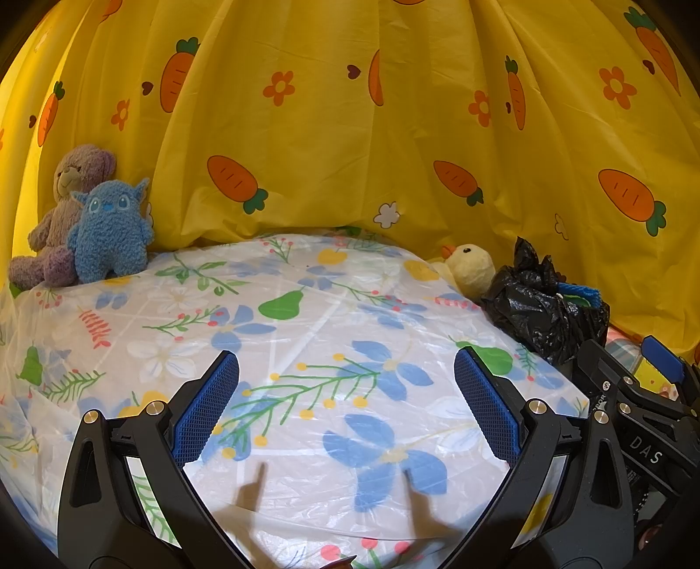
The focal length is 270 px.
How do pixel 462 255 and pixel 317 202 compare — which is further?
pixel 462 255

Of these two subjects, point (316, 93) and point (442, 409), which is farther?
point (316, 93)

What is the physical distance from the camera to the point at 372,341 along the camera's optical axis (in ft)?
1.063

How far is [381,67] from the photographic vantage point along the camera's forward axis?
47.9 centimetres

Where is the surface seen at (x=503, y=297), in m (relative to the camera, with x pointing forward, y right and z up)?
(0.355, 0.238, -0.028)

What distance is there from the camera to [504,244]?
0.624 meters

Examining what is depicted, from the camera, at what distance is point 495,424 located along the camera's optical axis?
0.068 meters

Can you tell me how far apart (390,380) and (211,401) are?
0.217 meters

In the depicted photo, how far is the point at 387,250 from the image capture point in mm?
607

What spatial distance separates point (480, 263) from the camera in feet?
1.841

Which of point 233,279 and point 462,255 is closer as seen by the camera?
point 233,279

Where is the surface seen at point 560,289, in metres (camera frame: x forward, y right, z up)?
(0.333, 0.350, -0.017)

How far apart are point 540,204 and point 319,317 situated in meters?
0.574

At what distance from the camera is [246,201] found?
55.5 centimetres

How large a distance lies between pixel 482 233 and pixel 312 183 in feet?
1.563

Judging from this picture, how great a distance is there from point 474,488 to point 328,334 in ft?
0.793

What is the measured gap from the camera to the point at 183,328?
0.291 metres

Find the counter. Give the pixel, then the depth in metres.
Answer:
(306, 333), 0.324 metres
